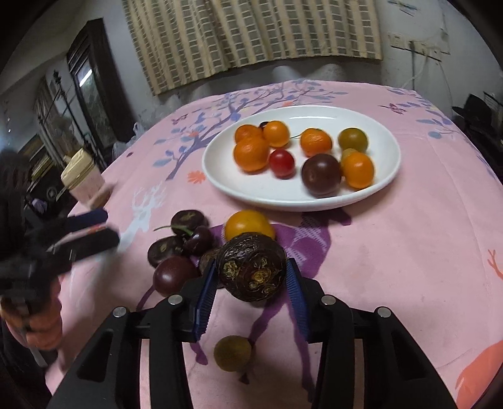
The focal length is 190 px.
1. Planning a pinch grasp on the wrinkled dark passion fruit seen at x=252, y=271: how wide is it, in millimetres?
46
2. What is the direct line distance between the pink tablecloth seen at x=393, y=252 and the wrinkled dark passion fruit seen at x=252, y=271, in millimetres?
117
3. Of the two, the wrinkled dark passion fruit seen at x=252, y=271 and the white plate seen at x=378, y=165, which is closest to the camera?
wrinkled dark passion fruit
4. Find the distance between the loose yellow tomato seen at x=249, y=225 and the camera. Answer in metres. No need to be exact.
0.15
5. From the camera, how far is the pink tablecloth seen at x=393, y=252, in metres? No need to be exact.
0.13
